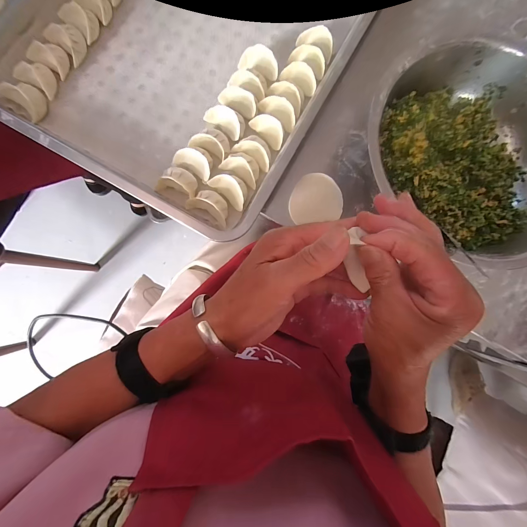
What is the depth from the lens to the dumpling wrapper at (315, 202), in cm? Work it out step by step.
Opposite edges: (288, 200), (343, 200)
True size across the view ≈ 7.6 cm
Size in the image = 343 - 288 = 55 px
Focal length ≈ 270 px
Distance = focal length × true size / size in the image = 270 × 7.6 / 55 = 37.3 cm
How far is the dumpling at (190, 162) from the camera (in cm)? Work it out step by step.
Opposite edges: (174, 154), (210, 174)
True size across the view ≈ 5.4 cm
Size in the image = √((210 - 174)² + (174 - 154)²) = 41 px
Distance = focal length × true size / size in the image = 270 × 5.4 / 41 = 35.6 cm
